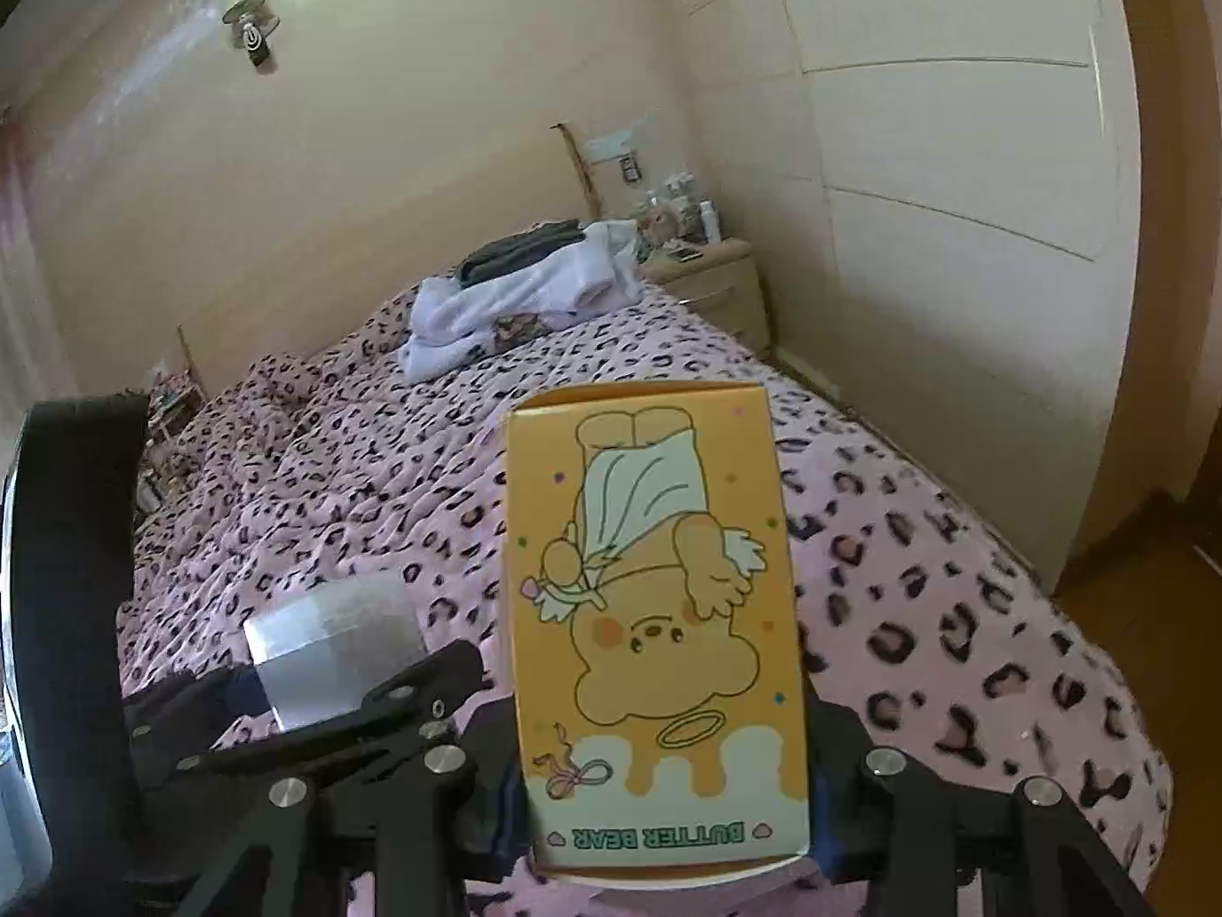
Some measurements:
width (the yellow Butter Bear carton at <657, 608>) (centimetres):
4.4
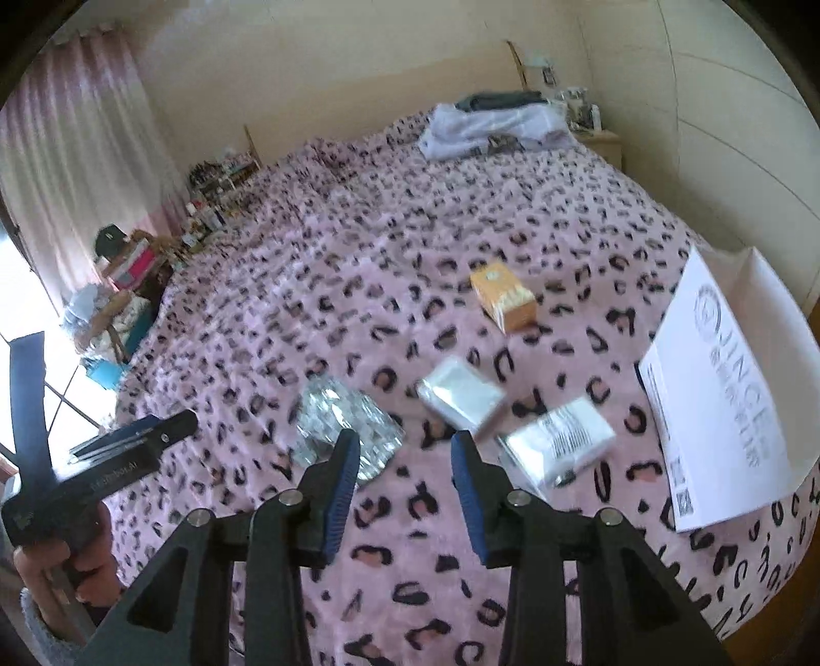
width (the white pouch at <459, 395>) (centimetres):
8.2
